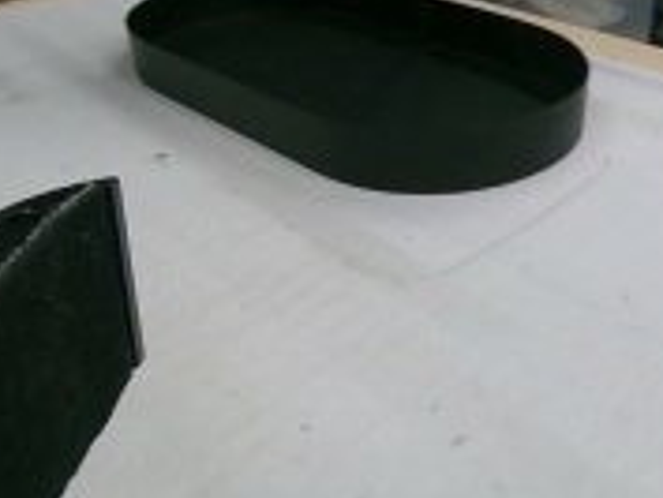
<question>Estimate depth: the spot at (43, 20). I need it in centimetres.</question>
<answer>59.7cm</answer>
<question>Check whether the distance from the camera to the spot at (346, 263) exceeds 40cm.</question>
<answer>no</answer>
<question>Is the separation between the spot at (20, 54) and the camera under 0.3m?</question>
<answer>no</answer>
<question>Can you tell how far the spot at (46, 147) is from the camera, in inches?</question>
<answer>16.3in</answer>
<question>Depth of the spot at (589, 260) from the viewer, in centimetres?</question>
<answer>29.6cm</answer>
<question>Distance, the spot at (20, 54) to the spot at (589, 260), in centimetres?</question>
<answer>40.0cm</answer>
